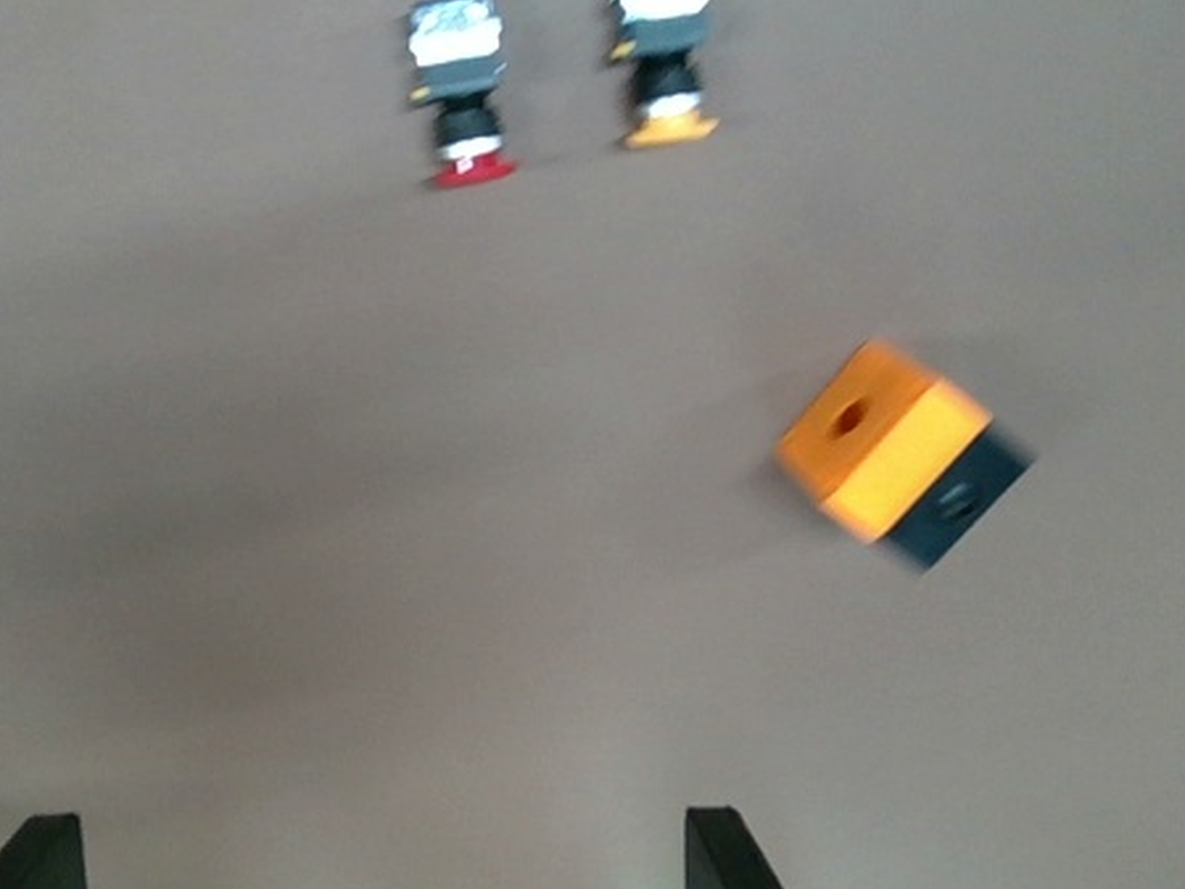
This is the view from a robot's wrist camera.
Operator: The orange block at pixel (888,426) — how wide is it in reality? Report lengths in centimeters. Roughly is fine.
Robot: 8cm
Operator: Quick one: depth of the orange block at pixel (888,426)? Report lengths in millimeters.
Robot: 453mm
